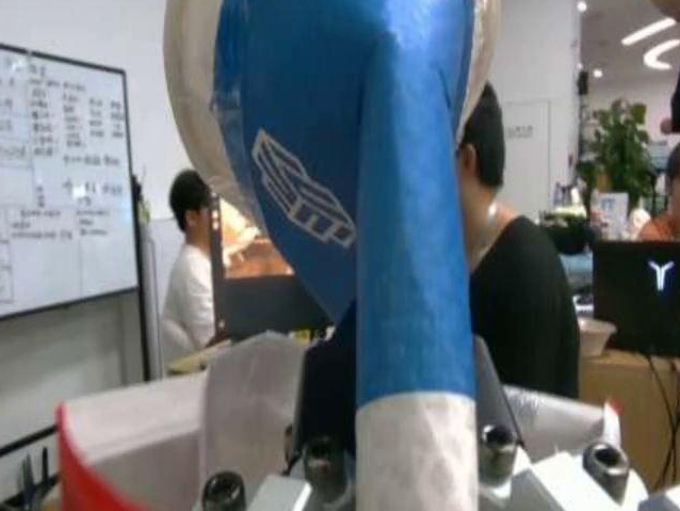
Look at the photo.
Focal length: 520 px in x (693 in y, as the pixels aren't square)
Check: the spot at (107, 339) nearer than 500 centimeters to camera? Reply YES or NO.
YES.

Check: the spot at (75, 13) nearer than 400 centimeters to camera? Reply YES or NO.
YES.

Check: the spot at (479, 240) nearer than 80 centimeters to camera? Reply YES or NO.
NO.

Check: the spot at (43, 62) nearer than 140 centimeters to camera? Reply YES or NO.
NO.

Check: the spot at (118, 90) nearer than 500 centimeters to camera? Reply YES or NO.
YES.

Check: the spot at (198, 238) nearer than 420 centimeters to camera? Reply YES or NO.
YES.

